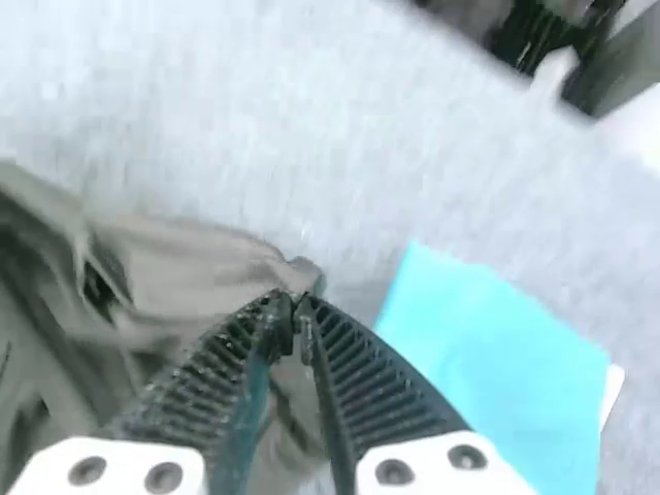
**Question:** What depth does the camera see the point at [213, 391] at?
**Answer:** roughly 0.094m

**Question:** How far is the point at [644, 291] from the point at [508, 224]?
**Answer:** roughly 0.136m

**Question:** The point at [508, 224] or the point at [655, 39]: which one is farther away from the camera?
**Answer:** the point at [655, 39]

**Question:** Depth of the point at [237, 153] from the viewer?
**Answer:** roughly 0.370m

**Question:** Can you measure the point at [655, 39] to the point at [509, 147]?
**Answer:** roughly 0.865m

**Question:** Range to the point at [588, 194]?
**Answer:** roughly 0.428m

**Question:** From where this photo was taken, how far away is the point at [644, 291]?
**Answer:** roughly 0.413m

